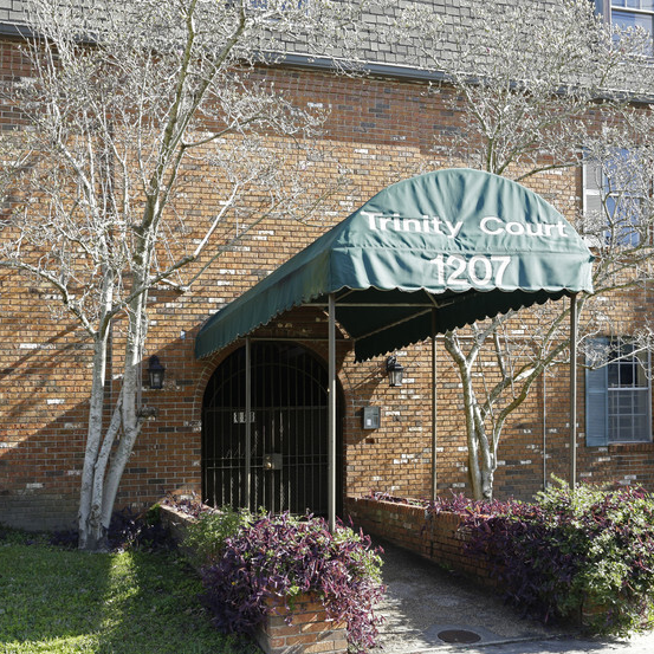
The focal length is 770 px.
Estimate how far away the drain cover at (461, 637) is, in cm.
625.0
